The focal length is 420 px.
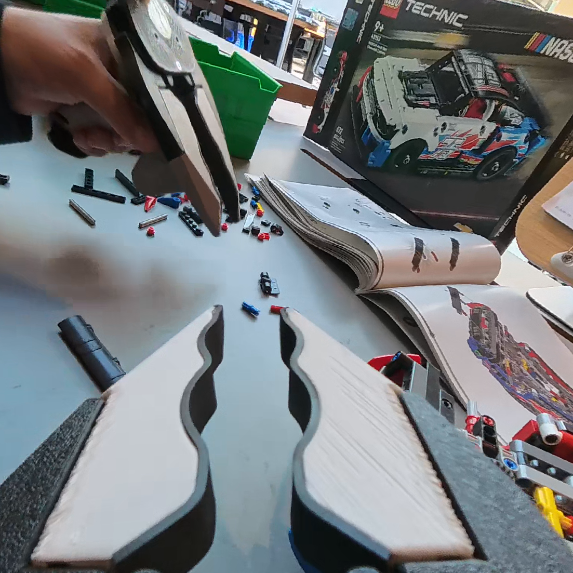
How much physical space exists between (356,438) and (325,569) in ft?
0.081

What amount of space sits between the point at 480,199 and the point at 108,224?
48.9cm

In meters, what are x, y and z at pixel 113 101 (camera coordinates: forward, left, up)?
(0.292, 0.115, 0.118)

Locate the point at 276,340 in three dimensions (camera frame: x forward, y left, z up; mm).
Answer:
(308, 9, -43)

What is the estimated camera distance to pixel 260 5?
307.3 centimetres

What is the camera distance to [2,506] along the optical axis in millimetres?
61

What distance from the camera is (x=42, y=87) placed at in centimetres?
29.2

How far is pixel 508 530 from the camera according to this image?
64 millimetres

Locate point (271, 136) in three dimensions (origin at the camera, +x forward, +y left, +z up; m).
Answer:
(0.814, 0.032, 0.259)

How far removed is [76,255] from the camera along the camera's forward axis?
311 millimetres

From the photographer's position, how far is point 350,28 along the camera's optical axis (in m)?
0.805

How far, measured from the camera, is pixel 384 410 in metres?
0.090

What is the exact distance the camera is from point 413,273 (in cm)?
41.6

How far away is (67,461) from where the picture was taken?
0.071 m
